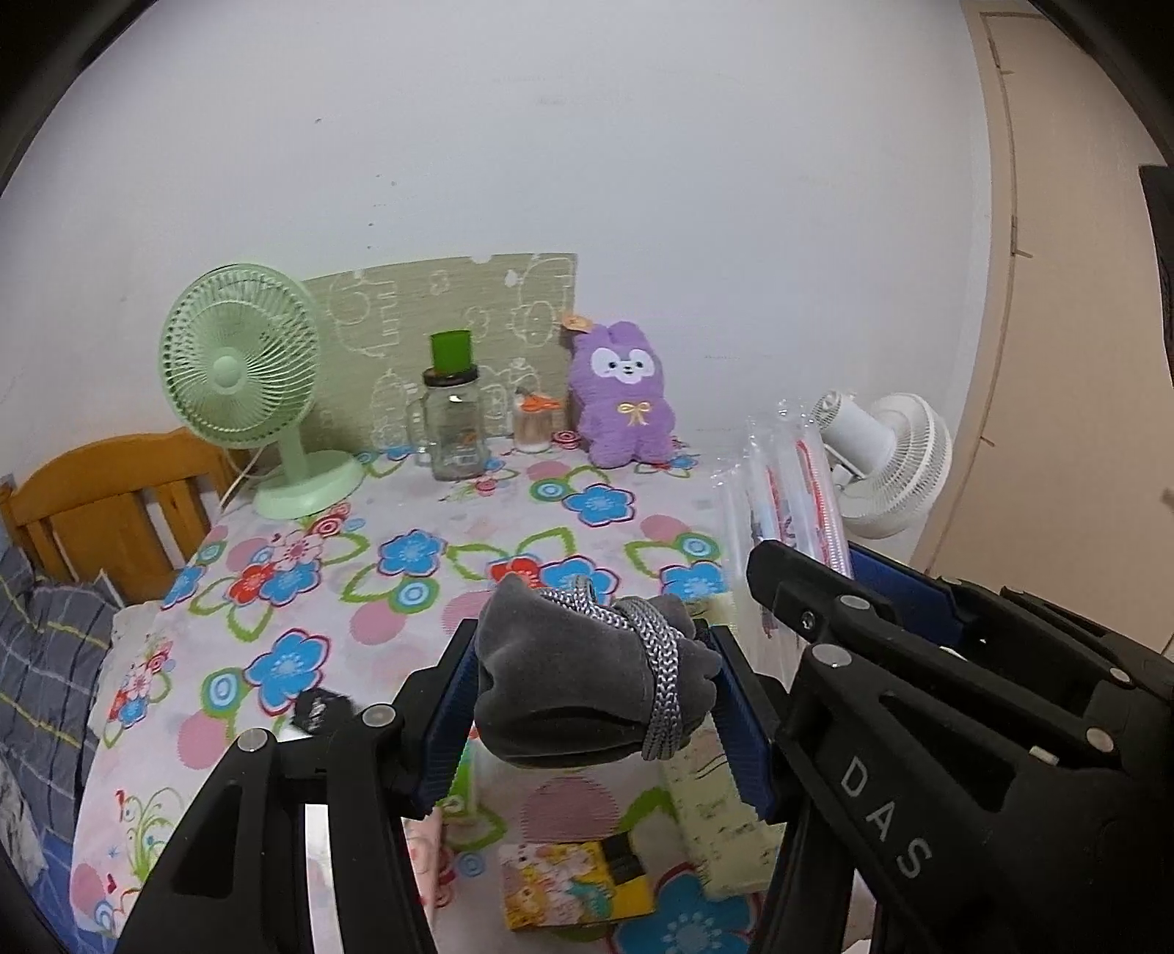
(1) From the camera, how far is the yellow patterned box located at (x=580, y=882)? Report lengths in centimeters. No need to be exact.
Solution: roughly 17 cm
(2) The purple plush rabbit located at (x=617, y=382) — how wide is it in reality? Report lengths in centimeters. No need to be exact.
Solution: roughly 12 cm
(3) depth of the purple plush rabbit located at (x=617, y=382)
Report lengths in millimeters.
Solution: roughly 591 mm
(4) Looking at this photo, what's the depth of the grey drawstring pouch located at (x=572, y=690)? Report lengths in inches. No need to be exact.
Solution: roughly 3 in
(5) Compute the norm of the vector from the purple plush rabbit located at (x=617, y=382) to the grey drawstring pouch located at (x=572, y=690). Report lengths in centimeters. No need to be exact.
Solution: roughly 55 cm
